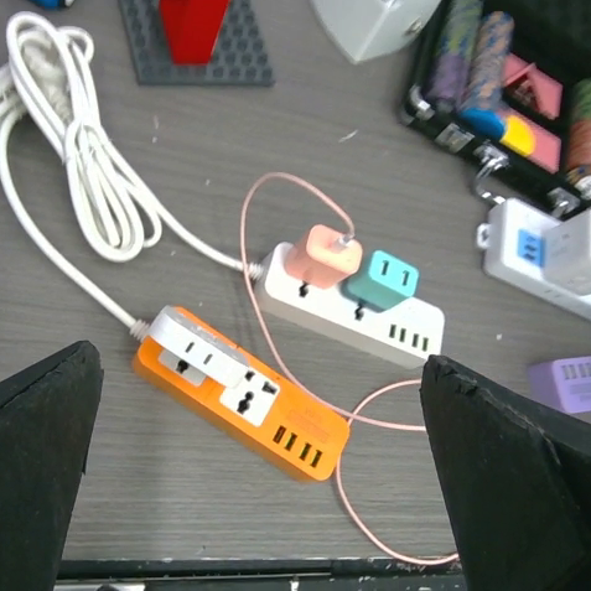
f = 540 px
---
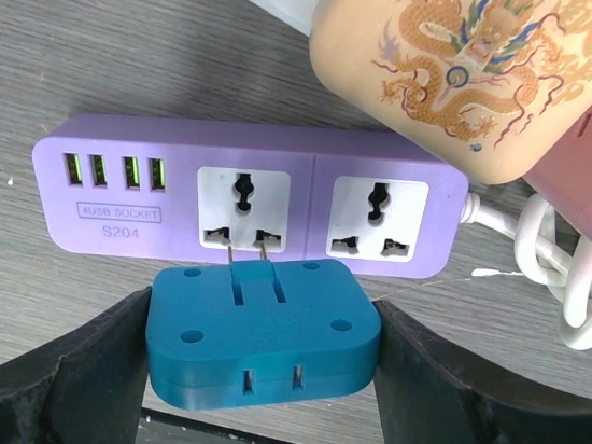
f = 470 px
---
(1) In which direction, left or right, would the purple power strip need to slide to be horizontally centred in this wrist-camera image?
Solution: right
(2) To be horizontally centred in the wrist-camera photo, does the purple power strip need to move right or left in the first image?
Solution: left
